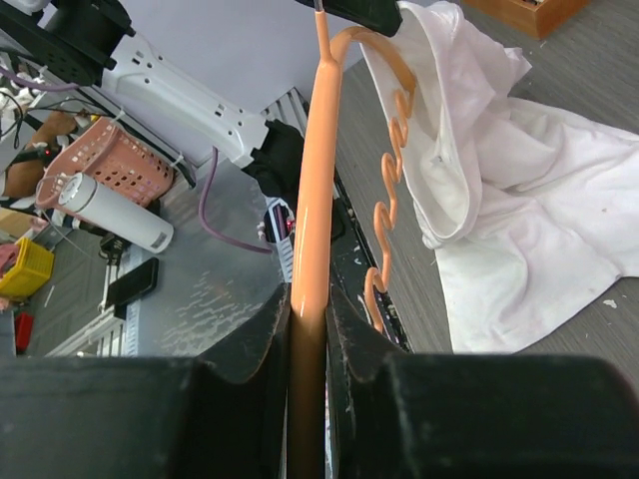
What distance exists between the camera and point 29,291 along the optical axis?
3.20 metres

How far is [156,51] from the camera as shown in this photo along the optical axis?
17.77 inches

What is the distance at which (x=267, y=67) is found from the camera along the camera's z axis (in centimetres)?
78.1

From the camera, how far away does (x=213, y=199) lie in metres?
0.81

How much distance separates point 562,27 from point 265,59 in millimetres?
501

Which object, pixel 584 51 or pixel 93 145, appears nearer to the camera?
pixel 584 51

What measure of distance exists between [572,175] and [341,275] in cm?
29.6

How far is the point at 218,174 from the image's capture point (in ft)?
2.74

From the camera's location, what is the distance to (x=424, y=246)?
492 mm

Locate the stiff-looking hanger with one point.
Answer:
(319,180)

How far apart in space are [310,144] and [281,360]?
8.2cm

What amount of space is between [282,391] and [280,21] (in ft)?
2.53

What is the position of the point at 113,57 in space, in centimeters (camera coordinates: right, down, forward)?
(-22.0, -20.4, 42.5)

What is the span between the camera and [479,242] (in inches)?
17.90

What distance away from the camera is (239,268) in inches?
26.09

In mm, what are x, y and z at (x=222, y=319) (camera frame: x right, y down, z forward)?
(-148, 122, 631)

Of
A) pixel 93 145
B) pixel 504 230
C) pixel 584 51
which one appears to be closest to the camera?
pixel 504 230

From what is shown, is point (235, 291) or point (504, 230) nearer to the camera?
point (504, 230)
